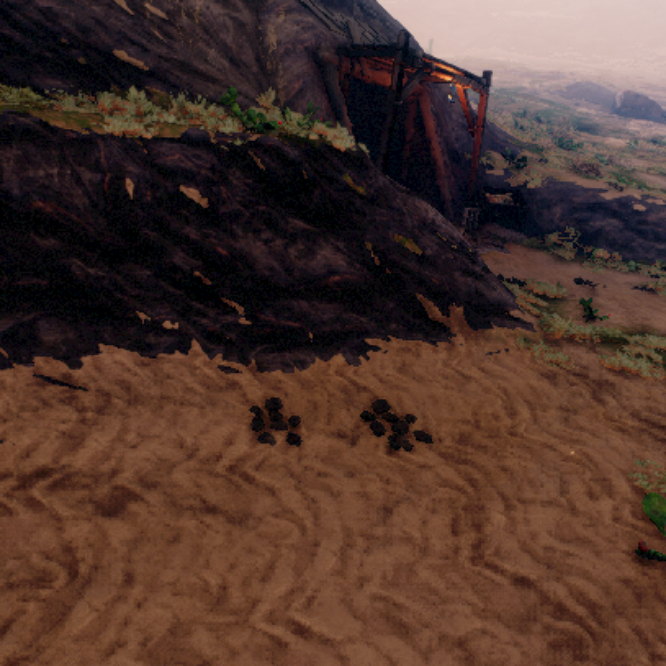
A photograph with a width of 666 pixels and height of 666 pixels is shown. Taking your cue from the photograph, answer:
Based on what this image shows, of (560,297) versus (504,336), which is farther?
(560,297)

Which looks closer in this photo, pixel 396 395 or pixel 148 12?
pixel 396 395

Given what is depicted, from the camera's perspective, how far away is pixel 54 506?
144 inches

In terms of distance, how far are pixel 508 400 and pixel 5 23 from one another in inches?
346

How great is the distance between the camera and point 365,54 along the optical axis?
13864 millimetres

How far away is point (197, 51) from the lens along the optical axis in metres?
10.8

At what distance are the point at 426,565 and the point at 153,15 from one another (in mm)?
11394

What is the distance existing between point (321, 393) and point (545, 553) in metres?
2.67

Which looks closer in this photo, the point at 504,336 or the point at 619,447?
the point at 619,447

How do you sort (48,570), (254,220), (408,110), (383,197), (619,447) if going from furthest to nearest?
(408,110)
(383,197)
(254,220)
(619,447)
(48,570)

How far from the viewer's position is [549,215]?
17.3 m

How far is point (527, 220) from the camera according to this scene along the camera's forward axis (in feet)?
57.2

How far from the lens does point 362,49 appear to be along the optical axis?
1385 centimetres

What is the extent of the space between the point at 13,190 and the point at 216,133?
2.69 metres

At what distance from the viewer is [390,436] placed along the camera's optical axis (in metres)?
4.93

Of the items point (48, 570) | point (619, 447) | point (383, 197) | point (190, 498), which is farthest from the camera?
point (383, 197)

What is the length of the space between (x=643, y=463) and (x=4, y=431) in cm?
551

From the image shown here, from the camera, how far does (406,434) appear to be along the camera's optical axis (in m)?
5.03

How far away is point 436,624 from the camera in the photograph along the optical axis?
9.81ft

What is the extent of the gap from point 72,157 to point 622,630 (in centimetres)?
659

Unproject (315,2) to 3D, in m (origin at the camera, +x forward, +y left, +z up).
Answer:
(16.30, 0.44, 9.98)

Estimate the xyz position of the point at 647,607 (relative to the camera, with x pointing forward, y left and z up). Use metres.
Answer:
(3.17, -2.07, -1.81)

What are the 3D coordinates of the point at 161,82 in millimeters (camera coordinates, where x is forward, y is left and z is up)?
(9316, 2810, 4189)
